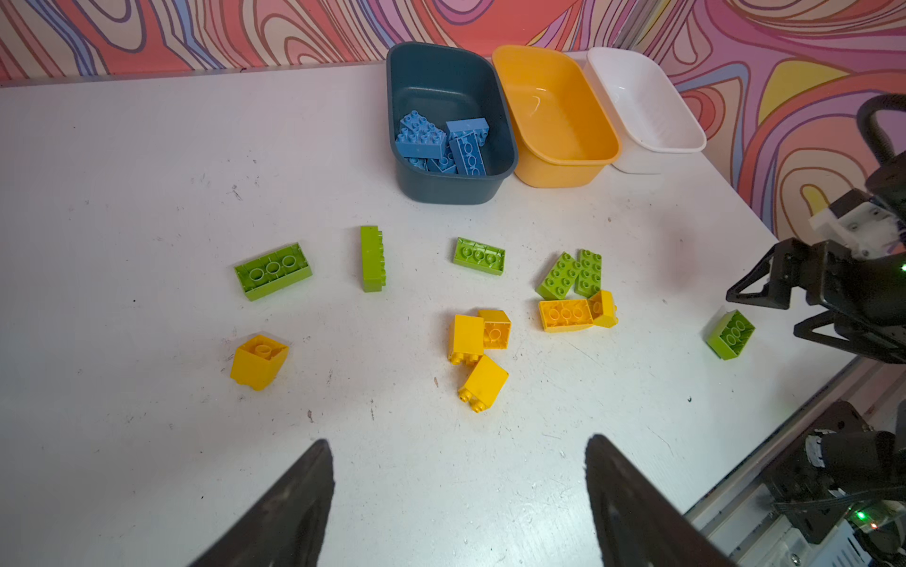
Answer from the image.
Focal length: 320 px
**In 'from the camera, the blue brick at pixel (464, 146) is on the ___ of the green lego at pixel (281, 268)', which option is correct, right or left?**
right

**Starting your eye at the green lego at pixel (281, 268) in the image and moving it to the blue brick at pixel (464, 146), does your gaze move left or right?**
right

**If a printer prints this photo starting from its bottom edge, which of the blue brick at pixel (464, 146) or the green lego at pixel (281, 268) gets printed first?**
the green lego

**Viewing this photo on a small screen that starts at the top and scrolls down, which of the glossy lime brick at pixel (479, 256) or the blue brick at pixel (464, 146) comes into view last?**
the glossy lime brick

